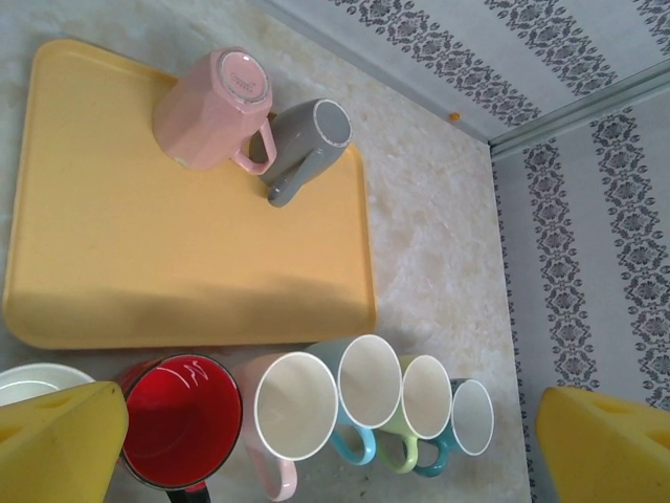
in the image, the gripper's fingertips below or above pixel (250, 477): above
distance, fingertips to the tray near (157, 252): 0.328 m
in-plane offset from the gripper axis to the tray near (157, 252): left: 0.160 m, then down: 0.092 m
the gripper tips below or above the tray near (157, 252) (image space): below
